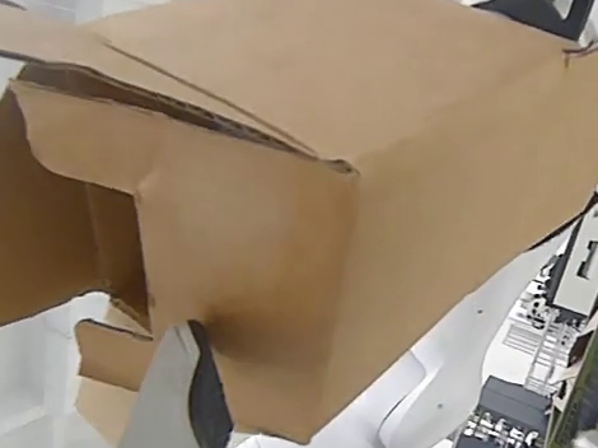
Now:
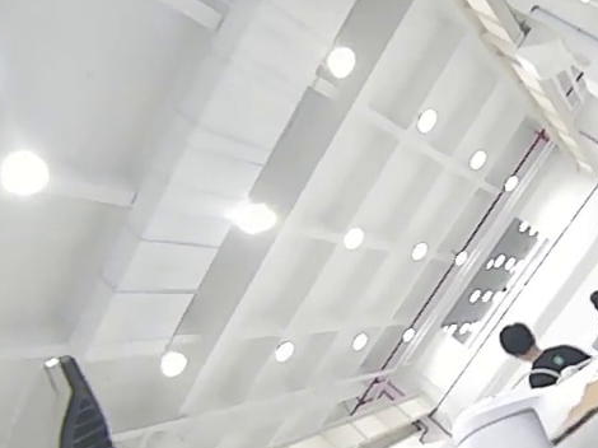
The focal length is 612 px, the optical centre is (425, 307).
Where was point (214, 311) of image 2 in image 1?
hidden
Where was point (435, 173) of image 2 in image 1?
hidden
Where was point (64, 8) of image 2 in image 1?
out of view
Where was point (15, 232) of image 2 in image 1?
out of view
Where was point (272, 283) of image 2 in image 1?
hidden
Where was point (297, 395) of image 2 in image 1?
hidden
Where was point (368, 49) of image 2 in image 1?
hidden
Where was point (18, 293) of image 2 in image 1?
out of view
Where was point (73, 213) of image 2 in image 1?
out of view
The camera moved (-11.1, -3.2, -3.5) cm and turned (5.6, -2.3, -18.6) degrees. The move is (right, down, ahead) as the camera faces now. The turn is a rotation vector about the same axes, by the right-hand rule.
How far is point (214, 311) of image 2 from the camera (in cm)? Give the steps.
Same point in image 1: hidden, so can't triangulate
Depth ≈ 513.2 cm
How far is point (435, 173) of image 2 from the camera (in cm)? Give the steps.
Same point in image 1: hidden, so can't triangulate
Depth ≈ 616.2 cm
